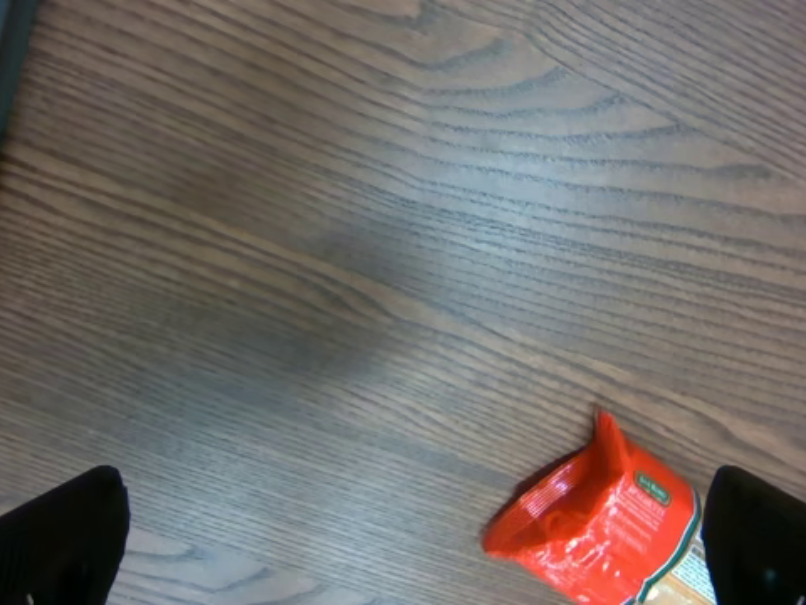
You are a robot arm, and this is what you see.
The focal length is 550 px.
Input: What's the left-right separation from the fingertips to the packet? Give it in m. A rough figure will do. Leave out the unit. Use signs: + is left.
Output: -0.10
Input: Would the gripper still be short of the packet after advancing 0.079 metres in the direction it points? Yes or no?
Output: yes
